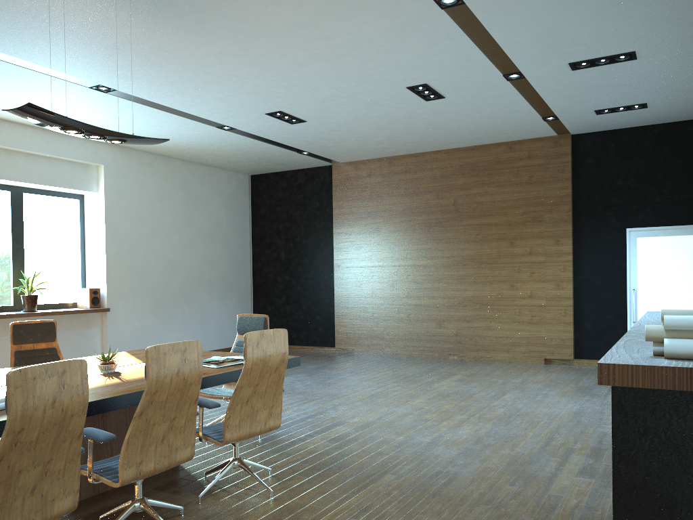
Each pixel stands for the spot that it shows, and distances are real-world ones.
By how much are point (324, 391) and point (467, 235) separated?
13.7 ft

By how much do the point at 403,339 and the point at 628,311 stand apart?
3.80 meters

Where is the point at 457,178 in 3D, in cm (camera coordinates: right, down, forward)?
(194, -191, 1050)

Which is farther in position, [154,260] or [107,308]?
[154,260]

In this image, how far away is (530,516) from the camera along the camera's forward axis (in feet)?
11.9

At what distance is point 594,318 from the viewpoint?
953cm

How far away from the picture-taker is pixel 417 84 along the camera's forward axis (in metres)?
7.03

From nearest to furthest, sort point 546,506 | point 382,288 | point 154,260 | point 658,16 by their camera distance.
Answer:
point 546,506 → point 658,16 → point 154,260 → point 382,288

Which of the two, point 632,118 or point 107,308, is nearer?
point 632,118

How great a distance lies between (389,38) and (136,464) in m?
4.38

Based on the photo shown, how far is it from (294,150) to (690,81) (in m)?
6.04

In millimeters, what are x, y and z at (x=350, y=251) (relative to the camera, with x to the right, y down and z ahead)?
(85, -698, 11565)

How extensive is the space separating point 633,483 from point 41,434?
2.23 m

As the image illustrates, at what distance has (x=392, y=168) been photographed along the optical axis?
36.4 feet

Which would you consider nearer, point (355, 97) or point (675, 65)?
point (675, 65)

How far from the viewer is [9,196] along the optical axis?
347 inches

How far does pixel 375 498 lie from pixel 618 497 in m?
2.65

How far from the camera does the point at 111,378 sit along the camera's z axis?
4130mm

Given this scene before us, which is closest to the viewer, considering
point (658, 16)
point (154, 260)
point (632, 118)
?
point (658, 16)

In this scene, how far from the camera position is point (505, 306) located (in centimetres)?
1012

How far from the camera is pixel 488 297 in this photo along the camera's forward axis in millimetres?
10260

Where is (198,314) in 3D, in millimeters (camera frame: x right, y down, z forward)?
(-2834, 513, 11489)

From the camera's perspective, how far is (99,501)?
13.1 ft
